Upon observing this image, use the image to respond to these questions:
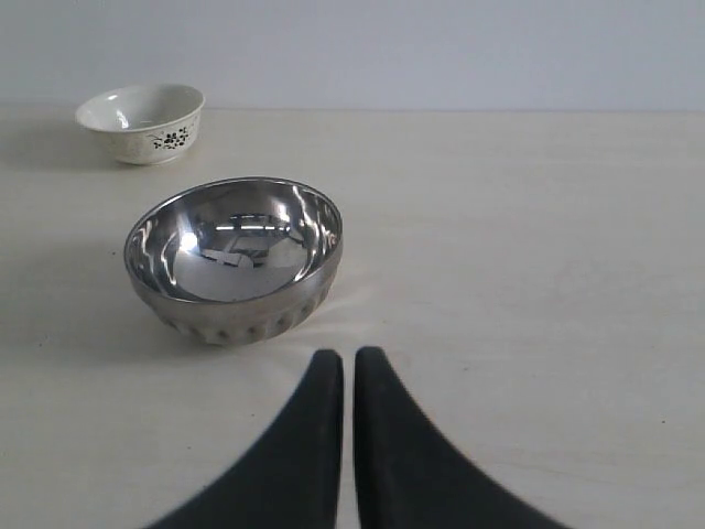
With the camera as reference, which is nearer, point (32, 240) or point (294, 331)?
point (294, 331)

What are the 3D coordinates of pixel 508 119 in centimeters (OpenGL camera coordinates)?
(18.8, 14.7, -65.2)

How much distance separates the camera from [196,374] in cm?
34.0

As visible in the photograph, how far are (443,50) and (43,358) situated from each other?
20.10 inches

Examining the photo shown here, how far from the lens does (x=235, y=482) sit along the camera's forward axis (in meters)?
0.069

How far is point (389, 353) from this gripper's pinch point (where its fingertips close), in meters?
0.237

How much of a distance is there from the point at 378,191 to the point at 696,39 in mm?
408

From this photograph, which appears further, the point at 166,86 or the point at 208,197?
the point at 166,86

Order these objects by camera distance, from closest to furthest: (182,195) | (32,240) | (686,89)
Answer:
(182,195)
(32,240)
(686,89)

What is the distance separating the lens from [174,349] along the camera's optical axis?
1.173 ft

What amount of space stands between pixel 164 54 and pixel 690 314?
0.603 m

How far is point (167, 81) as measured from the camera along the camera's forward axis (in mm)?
679

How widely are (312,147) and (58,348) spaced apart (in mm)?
333

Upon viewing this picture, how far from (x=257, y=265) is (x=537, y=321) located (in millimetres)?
206

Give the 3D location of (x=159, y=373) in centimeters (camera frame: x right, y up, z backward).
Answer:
(-12.0, -8.2, -34.1)

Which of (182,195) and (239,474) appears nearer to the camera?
(239,474)

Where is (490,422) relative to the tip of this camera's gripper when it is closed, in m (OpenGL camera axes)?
(0.080, -0.070, -0.189)

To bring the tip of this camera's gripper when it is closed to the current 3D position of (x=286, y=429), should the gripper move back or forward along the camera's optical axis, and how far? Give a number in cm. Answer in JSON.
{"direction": "back", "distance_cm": 3.8}

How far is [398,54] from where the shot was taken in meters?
0.640

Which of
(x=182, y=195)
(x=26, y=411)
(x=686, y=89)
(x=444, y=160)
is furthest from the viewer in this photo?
(x=686, y=89)

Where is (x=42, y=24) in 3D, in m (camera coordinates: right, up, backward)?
(-0.364, 0.256, -0.645)

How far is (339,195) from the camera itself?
0.515m

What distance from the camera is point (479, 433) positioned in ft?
0.995

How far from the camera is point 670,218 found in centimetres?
47.5

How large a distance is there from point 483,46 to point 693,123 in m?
0.260

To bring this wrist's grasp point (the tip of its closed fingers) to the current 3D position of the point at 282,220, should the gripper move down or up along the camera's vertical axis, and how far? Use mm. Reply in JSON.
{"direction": "up", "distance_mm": 48}

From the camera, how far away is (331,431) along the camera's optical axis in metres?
0.083
